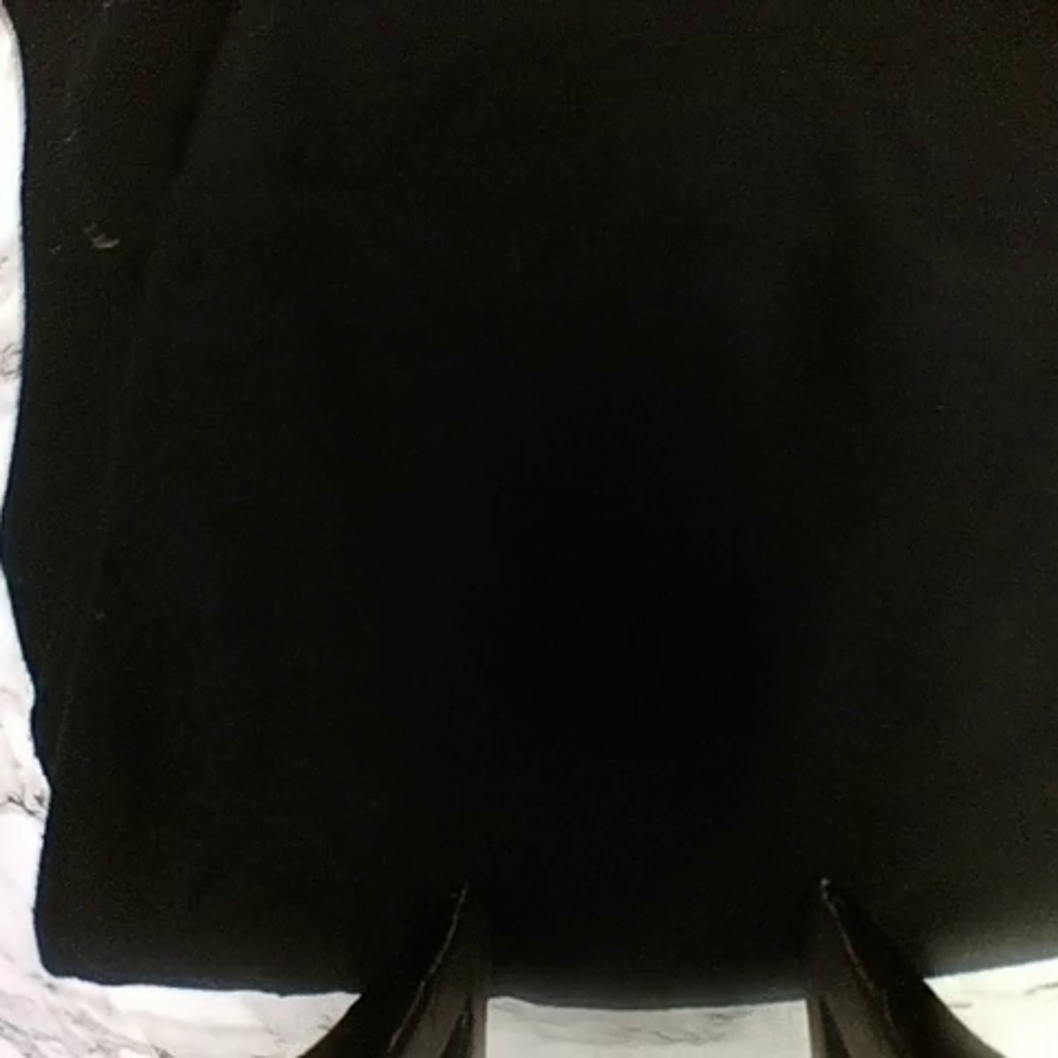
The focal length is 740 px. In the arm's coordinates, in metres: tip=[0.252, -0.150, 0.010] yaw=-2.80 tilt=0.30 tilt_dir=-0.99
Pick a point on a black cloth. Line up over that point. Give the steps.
Black cloth: at (649, 486)
Where the gripper would land: (647, 927)
Gap right in the picture ≈ 0.001 m
Gap up in the picture ≈ 0.060 m
Picture right, in the arm's axes = (cos(yaw), sin(yaw)) = (cos(-2.80), sin(-2.80)) = (-0.942, -0.335)
Picture up, in the arm's axes = (-sin(yaw), cos(yaw)) = (0.335, -0.942)
Move = gap right · picture right + gap up · picture up = 0.001 · (-0.942, -0.335) + 0.060 · (0.335, -0.942) = (0.019, -0.057) m
Target = tip + move = (0.252, -0.150) + (0.019, -0.057) = (0.271, -0.207) m
Length of the move = √(0.019² + (-0.057)²) = 0.060 m
Lined up already (within 0.02 m)? 0.060 ≥ 0.02, so no
